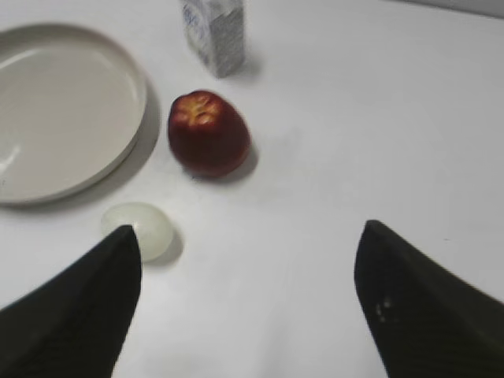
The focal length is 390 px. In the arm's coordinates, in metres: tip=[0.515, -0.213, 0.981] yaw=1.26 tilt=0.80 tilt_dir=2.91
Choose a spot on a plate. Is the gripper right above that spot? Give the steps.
Plate: pixel (74, 90)
Where the gripper would land: (264, 294)
Error right in the picture ≈ -0.163 m
Error up in the picture ≈ 0.174 m
Picture right, in the arm's axes = (cos(yaw), sin(yaw)) = (cos(1.26), sin(1.26)) = (0.306, 0.952)
Picture up, in the arm's axes = (-sin(yaw), cos(yaw)) = (-0.952, 0.306)
Move = error right × picture right + error up × picture up = -0.163 × (0.306, 0.952) + 0.174 × (-0.952, 0.306) = (-0.216, -0.102) m
Target = tip + move = (0.515, -0.213) + (-0.216, -0.102) = (0.299, -0.315) m
Length of the move = √((-0.216)² + (-0.102)²) = 0.239 m
Lined up (within 0.02 m)? 0.239 ≥ 0.02, so no
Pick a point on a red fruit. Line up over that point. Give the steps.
Red fruit: pixel (209, 137)
Where the gripper would land: (264, 294)
Error right in the picture ≈ -0.036 m
Error up in the picture ≈ 0.104 m
Picture right, in the arm's axes = (cos(yaw), sin(yaw)) = (cos(1.26), sin(1.26)) = (0.306, 0.952)
Picture up, in the arm's axes = (-sin(yaw), cos(yaw)) = (-0.952, 0.306)
Move = error right × picture right + error up × picture up = -0.036 × (0.306, 0.952) + 0.104 × (-0.952, 0.306) = (-0.110, -0.002) m
Target = tip + move = (0.515, -0.213) + (-0.110, -0.002) = (0.405, -0.215) m
Length of the move = √((-0.110)² + (-0.002)²) = 0.110 m
Lined up to begin with (within 0.02 m)? 0.110 ≥ 0.02, so no
